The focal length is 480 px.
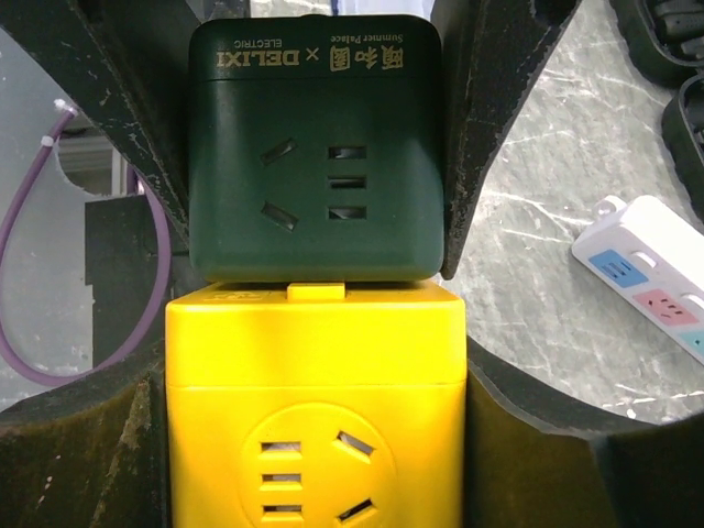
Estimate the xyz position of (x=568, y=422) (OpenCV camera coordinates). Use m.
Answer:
(0.030, 0.022, 0.067)

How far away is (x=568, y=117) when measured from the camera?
0.41m

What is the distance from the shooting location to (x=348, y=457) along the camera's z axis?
0.09 meters

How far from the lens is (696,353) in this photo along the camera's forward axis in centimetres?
35.8

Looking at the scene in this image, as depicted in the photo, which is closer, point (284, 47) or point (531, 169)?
point (284, 47)

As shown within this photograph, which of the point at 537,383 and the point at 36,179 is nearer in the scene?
the point at 537,383

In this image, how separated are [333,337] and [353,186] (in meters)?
0.03

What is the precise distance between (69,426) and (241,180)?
0.182 ft

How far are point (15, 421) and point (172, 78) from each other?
3.03 inches

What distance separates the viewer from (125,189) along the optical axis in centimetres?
36.5

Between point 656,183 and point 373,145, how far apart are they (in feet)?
1.31

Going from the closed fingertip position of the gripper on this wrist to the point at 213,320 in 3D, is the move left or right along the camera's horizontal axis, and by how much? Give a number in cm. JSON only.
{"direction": "left", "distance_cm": 1.8}

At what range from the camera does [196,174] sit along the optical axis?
0.332ft

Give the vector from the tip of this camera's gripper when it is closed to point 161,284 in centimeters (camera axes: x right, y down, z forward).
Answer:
(-13.1, -0.3, 19.6)

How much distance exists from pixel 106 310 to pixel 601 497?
13.97 inches

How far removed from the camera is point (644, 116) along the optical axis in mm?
420

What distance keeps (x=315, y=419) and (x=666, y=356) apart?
37.1cm

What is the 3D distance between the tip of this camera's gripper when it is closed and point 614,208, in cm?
27.4

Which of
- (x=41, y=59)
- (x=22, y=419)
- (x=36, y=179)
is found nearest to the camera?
(x=22, y=419)

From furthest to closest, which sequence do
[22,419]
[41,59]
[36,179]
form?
1. [36,179]
2. [41,59]
3. [22,419]

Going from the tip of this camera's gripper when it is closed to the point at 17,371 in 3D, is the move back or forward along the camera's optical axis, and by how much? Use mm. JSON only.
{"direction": "forward", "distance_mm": 159}

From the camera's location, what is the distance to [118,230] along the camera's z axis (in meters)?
0.36

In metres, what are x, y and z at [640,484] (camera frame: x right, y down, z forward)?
(0.026, 0.020, 0.043)

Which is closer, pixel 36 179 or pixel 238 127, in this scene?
pixel 238 127

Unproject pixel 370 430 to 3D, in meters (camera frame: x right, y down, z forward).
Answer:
(0.003, 0.031, 0.090)

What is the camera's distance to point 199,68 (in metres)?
0.10

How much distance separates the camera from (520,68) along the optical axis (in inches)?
3.32
